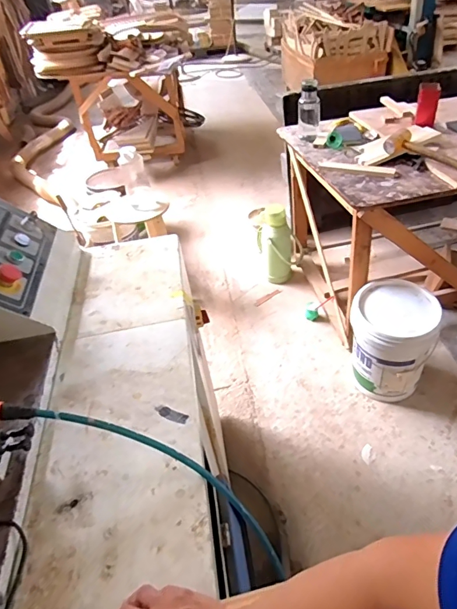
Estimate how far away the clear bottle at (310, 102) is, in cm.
174.7
